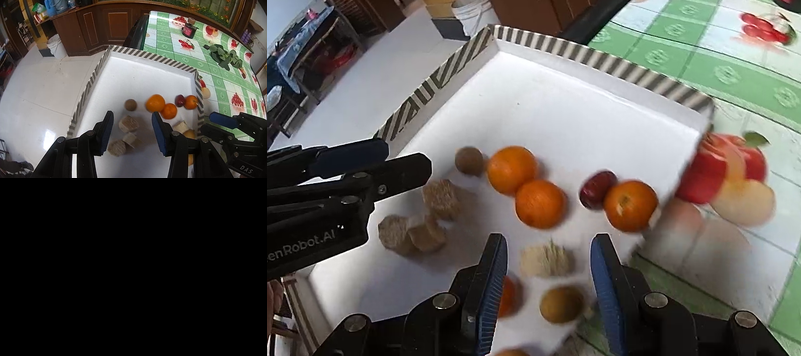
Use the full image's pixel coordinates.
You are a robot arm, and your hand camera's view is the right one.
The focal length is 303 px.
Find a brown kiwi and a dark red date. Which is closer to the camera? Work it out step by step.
Brown kiwi: pixel (469, 160), depth ~ 22.7 cm
Dark red date: pixel (597, 190), depth ~ 18.0 cm
Depths: 18.0 < 22.7
Closer to the camera: dark red date
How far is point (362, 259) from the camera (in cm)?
22.0
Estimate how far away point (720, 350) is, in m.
0.060
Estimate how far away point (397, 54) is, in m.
2.415
